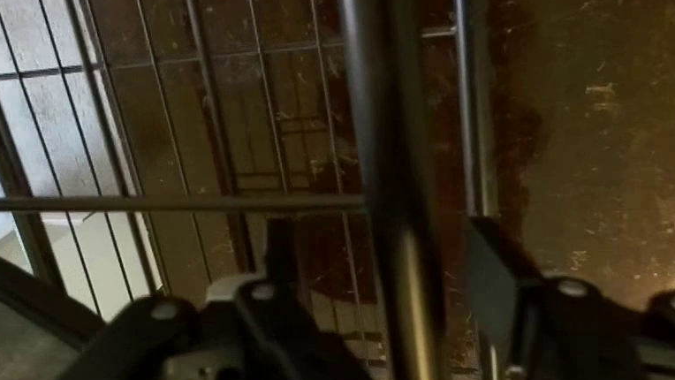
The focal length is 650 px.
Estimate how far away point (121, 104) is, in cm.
54.6
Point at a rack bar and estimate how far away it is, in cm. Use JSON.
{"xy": [383, 96], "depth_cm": 12.0}
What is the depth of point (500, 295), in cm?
14.4
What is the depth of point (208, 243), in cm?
57.4
